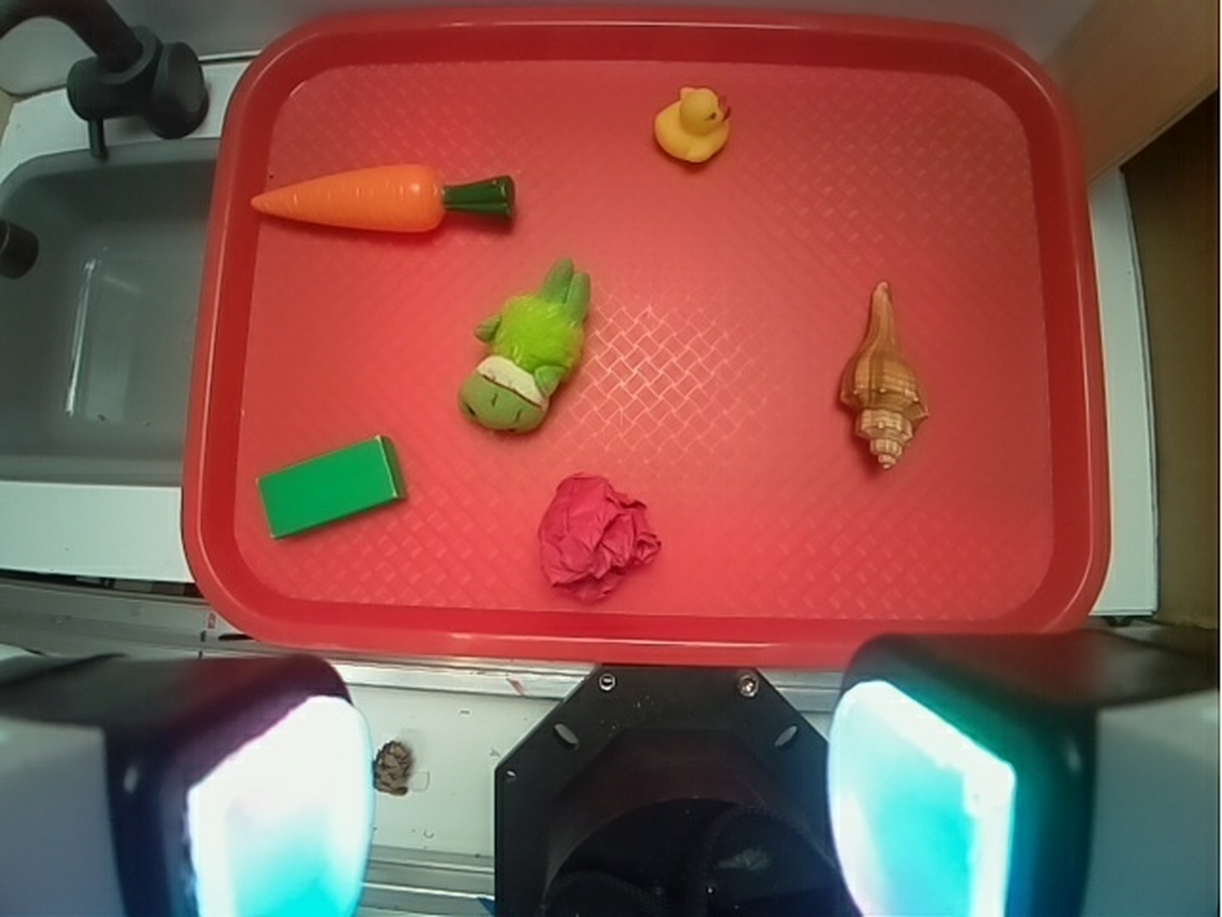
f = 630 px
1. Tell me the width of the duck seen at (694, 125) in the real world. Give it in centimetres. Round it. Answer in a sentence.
The width across the duck seen at (694, 125) works out to 3 cm.
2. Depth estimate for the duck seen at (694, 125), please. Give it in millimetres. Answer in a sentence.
From the viewpoint of this photo, the duck seen at (694, 125) is 278 mm away.
